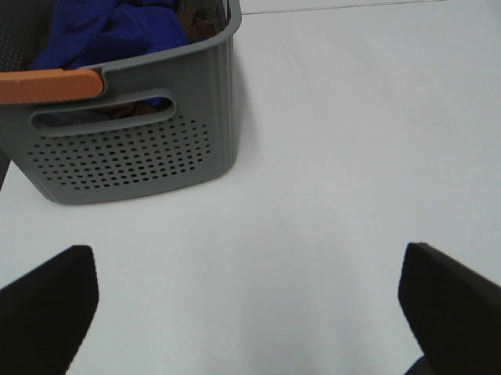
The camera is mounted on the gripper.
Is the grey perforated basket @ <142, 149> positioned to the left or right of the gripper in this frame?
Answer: left
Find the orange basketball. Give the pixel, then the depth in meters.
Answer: not in the image
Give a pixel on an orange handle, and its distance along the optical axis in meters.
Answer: <47, 85>, 0.29 m
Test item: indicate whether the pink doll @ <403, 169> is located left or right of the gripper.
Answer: not visible
